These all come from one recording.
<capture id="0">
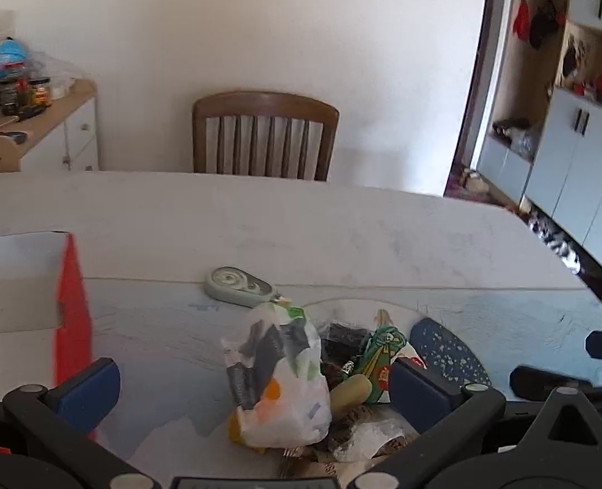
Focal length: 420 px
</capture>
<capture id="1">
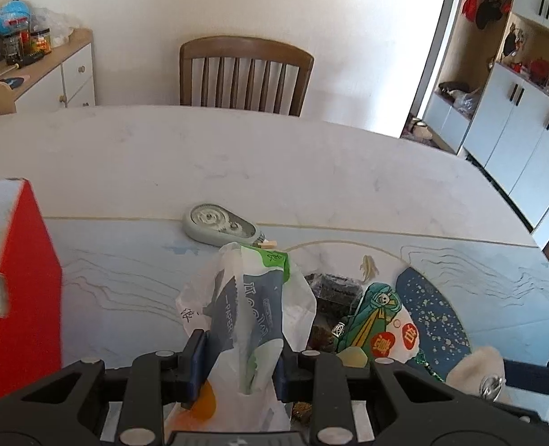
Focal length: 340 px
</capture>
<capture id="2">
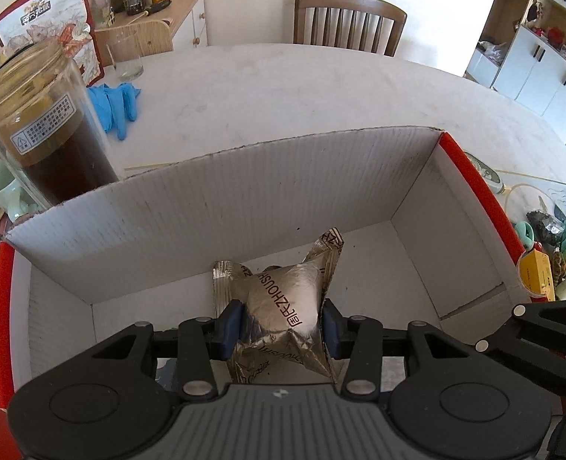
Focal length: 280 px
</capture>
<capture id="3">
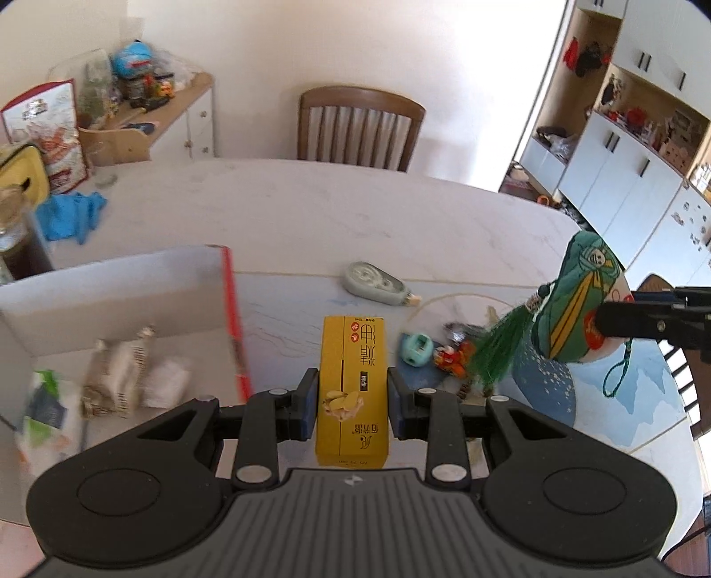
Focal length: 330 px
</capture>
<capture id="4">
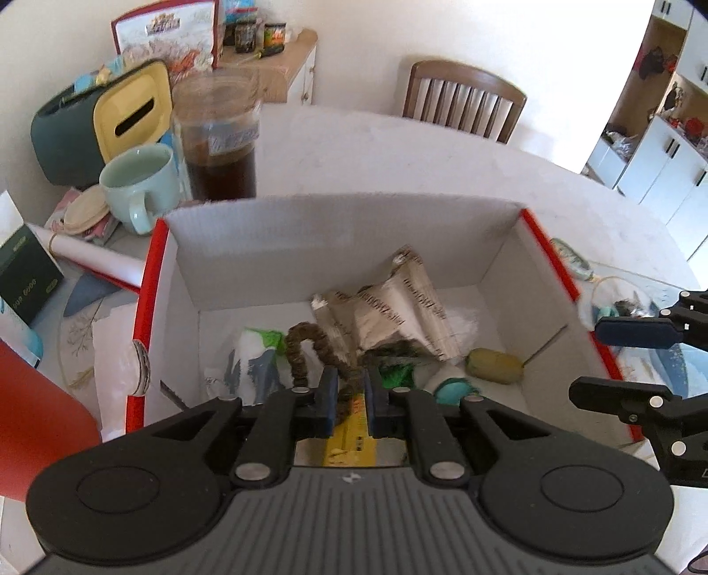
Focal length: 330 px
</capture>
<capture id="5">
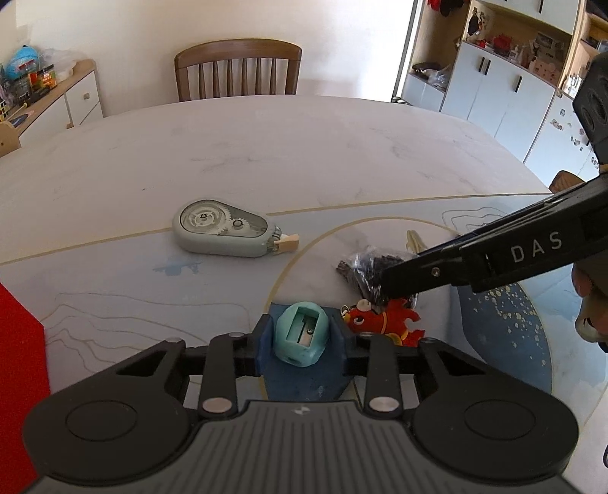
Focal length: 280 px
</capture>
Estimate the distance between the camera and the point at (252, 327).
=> 0.168 m.
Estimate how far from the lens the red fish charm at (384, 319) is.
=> 0.149 m.
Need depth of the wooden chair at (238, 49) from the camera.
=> 0.768 m.
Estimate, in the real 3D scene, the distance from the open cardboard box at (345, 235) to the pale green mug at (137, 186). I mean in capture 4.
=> 0.198 m.
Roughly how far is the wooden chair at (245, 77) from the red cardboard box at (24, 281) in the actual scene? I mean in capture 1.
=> 1.080 m.
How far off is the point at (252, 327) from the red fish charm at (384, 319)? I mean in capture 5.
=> 0.078 m.
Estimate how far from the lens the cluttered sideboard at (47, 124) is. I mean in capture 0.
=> 0.820 m.
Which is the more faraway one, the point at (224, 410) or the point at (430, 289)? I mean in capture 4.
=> The point at (430, 289).
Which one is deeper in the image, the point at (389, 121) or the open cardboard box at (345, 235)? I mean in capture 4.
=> The point at (389, 121).
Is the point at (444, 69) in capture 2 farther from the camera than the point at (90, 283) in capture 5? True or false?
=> True.
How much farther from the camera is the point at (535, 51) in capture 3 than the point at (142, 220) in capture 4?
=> 0.649 m.
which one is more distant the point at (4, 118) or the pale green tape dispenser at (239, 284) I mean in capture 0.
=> The point at (4, 118).
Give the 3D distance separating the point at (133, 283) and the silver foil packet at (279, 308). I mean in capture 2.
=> 0.117 m.
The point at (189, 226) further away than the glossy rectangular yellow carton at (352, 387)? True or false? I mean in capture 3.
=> True.
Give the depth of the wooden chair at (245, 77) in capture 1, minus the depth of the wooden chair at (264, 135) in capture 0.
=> -0.181 m.
